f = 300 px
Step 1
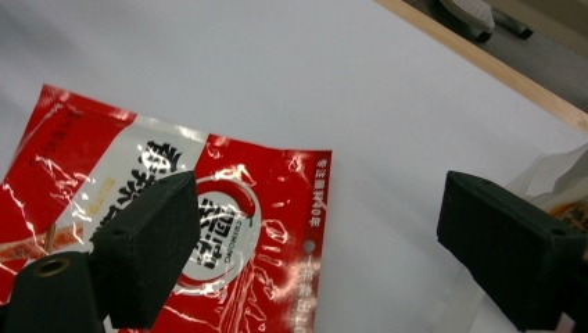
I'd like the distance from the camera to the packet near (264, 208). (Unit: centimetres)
21.1cm.
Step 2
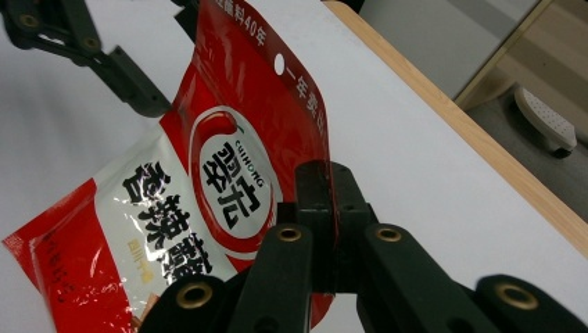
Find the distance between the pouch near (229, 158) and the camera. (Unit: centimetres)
15.8cm.
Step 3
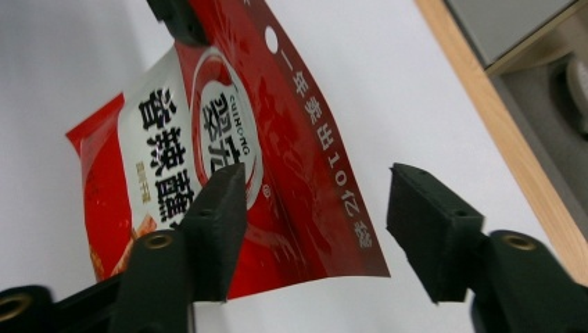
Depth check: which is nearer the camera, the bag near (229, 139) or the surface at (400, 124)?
The bag near (229, 139).
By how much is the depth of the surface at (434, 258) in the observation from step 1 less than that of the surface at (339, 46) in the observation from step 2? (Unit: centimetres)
21.8cm.
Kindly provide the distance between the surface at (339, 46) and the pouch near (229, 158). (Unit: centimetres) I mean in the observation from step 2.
34.9cm.
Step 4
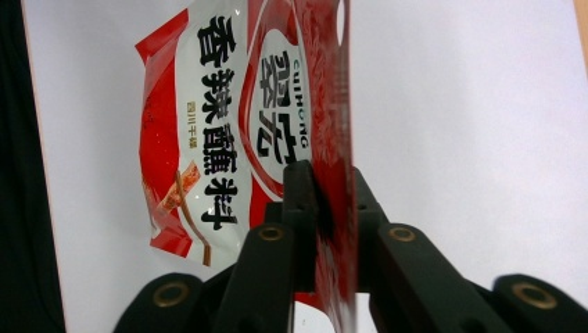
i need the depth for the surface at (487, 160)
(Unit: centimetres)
28.0cm.
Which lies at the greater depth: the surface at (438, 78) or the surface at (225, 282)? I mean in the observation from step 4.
The surface at (438, 78).
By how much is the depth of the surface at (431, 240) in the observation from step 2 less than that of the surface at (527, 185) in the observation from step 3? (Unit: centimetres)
11.5cm.
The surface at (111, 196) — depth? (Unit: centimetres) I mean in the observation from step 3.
20.7cm.
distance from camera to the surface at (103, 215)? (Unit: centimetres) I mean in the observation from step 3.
20.7cm.
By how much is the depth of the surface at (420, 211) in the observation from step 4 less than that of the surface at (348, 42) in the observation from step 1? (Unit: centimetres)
9.0cm.
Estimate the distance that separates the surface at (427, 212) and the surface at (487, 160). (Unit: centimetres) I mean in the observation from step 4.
8.0cm.
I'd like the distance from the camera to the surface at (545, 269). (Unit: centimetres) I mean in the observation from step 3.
5.7cm.
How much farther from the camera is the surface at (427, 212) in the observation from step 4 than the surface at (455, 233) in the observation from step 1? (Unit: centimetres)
17.9cm.
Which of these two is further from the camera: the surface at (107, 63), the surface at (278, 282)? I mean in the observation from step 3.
The surface at (107, 63).
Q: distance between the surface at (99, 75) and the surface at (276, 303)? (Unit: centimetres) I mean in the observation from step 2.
16.1cm.
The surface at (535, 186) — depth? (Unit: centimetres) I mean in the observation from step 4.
28.8cm.
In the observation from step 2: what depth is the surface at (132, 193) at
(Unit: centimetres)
18.2cm.
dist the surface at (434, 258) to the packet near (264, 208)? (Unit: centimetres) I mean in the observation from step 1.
13.4cm.
